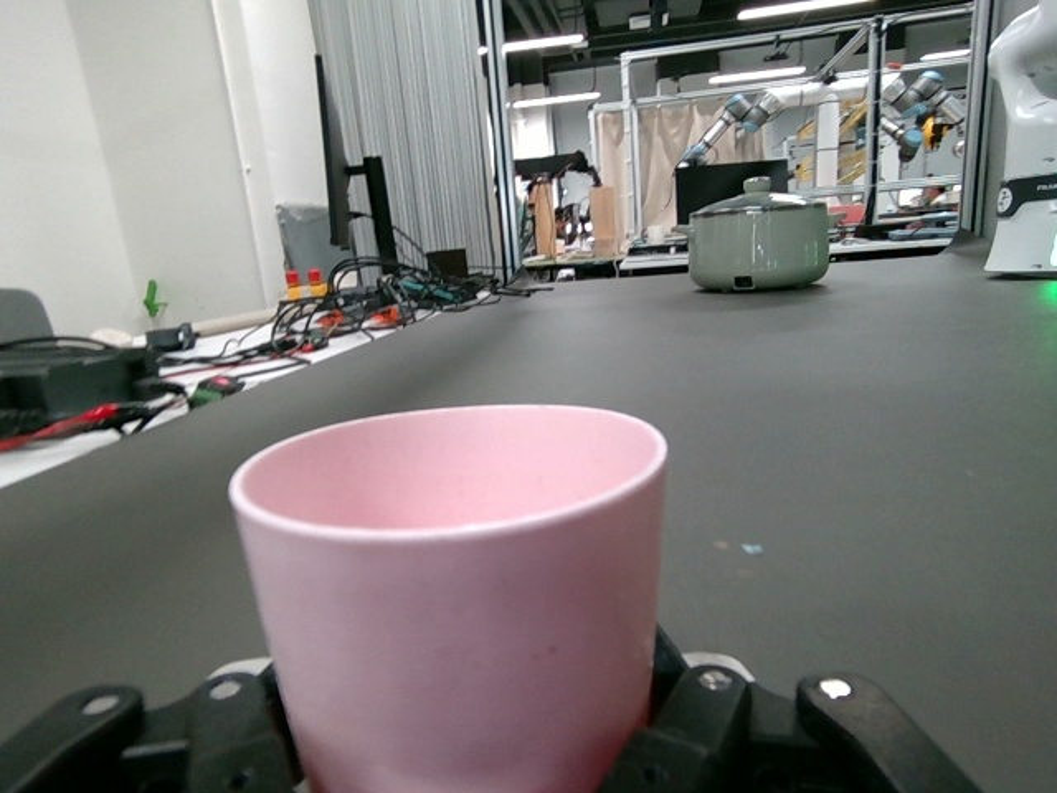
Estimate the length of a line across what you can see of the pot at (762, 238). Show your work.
Physical size ≈ 23.4 cm
Opposite edges: (688, 237), (828, 229)
Size in the image = sqrt((828 - 688)^2 + (237 - 229)^2) = 140 px
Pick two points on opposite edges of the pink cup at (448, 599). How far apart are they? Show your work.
Physical size ≈ 5.8 cm
Opposite edges: (256, 599), (656, 599)
Size in the image = 656 - 256 = 400 px
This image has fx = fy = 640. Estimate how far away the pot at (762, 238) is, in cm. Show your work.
Distance from the camera = focal length * physical size / size in the image = 640 * 23.4 / 140 = 107.0 cm
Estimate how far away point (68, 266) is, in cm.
242.6
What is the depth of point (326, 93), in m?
1.129
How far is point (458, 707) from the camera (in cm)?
8.2
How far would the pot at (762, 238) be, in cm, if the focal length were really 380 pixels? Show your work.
Distance from the camera = focal length * physical size / size in the image = 380 * 23.4 / 140 = 63.5 cm
